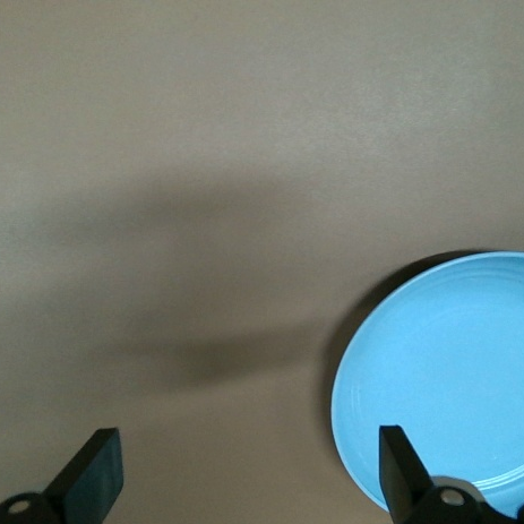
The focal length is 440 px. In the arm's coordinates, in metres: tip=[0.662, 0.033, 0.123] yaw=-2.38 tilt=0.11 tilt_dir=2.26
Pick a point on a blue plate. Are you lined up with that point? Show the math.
Blue plate: at (487, 379)
Where the gripper would land: (262, 322)
Error right in the picture: about 0.150 m
Error up in the picture: about -0.042 m
Picture right, in the arm's axes = (cos(yaw), sin(yaw)) = (cos(-2.38), sin(-2.38)) = (-0.724, -0.690)
Picture up, in the arm's axes = (-sin(yaw), cos(yaw)) = (0.690, -0.724)
Move = error right * picture right + error up * picture up = 0.150 * (-0.724, -0.690) + (-0.042) * (0.690, -0.724) = (-0.138, -0.073) m
Target = tip + move = (0.662, 0.033) + (-0.138, -0.073) = (0.524, -0.040) m
Distance to move = sqrt((-0.138)^2 + (-0.073)^2) = 0.156 m
Lined up (within 0.02 m)? 0.156 >= 0.02, so no
